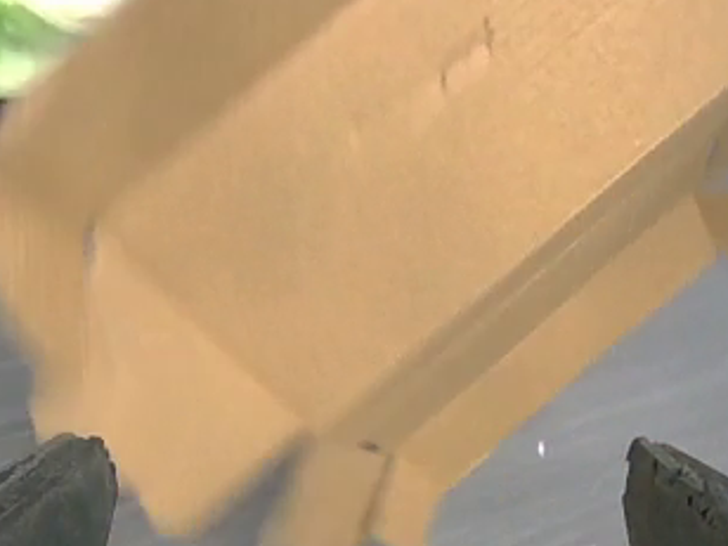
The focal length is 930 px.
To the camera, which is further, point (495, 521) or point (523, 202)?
point (495, 521)

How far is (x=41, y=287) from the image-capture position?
0.703ft

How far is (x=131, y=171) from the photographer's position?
0.713 feet

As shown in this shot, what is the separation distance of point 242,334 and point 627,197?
126mm

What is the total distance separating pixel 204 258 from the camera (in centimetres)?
22.9

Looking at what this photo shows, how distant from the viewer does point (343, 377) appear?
0.826 feet

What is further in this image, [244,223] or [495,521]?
[495,521]

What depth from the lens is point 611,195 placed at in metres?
0.269

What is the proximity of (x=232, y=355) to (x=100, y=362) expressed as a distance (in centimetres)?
3.3

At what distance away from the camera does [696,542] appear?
11.6 centimetres

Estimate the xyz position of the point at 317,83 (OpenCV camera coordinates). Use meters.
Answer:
(-0.011, -0.045, 0.226)

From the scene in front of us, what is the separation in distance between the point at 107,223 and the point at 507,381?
0.583 ft

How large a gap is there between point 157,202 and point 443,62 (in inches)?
3.06

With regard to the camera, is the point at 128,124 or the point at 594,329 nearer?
the point at 128,124

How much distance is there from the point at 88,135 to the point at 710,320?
18.08 inches

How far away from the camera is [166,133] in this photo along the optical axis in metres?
0.217

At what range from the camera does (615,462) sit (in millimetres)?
515

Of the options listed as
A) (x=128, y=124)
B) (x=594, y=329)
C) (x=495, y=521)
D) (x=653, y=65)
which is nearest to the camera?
(x=128, y=124)

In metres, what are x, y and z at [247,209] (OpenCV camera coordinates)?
(-0.028, -0.015, 0.229)

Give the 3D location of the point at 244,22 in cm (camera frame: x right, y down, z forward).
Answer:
(-2.7, -5.6, 21.6)

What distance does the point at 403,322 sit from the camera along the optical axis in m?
0.253

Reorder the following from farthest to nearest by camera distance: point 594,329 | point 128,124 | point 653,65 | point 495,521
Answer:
point 495,521, point 594,329, point 653,65, point 128,124

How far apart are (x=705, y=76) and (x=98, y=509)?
0.200 metres
